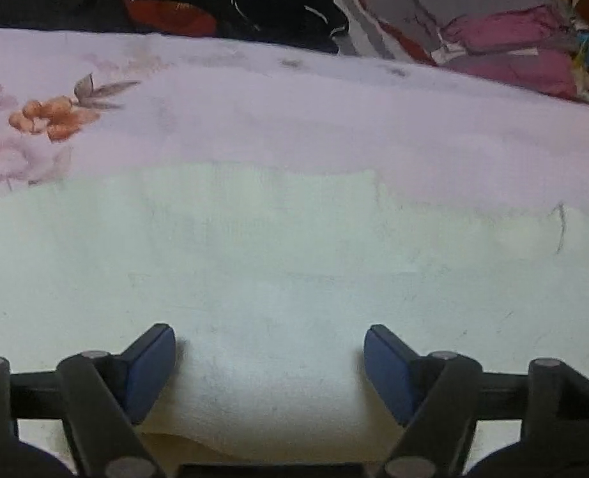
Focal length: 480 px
1. How far is the surface at [287, 384] from me, looking through this camera? Use a full sentence.
Relative to the camera, the surface at [287, 384] sits at a depth of 7.0in.
2. The surface at [88, 260] and the surface at [398, 233]: how much farther off is the second one? Use a full sentence.
Relative to the surface at [88, 260], the surface at [398, 233] is further back by 2.0in.
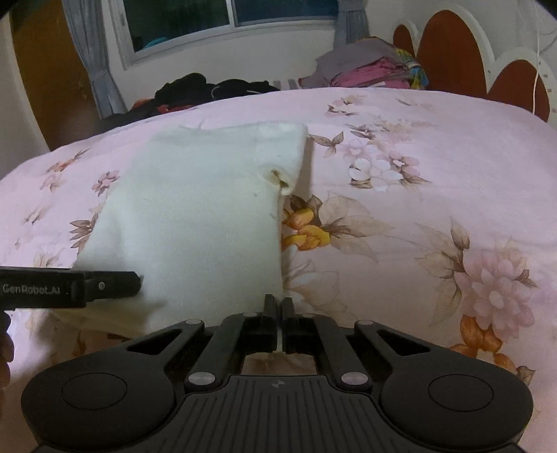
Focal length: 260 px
3. How far is the surface at [102, 141] from me, looking through this camera? Use a full sentence.
Relative to the camera, the surface at [102, 141] sits at a depth of 17.3in.
4. The surface at [146, 244] and the surface at [350, 146]: how much farther off is the second one? Use a full sentence.
Relative to the surface at [146, 244], the surface at [350, 146] is further back by 4.8in.
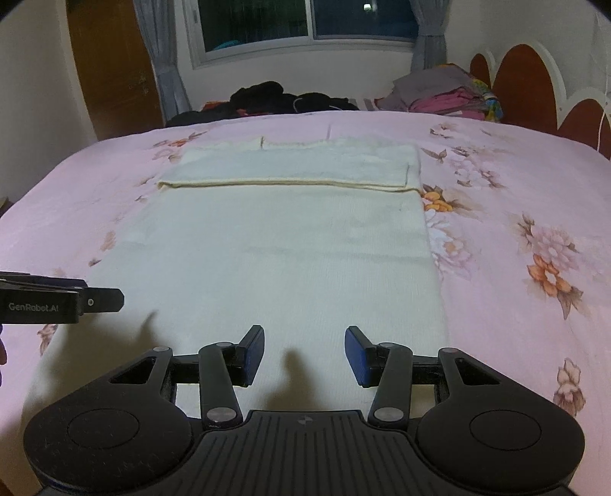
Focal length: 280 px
5. How far is the surface at [269, 207] from me, looking through this camera? Use a full sentence.
Relative to the camera, the surface at [269, 207] sits at a depth of 13.3in.
6. The surface at [405, 266] and the surface at [493, 89]: how much farther off is the second one? Use a full sentence.
Relative to the surface at [405, 266], the surface at [493, 89] is further back by 37.3in.
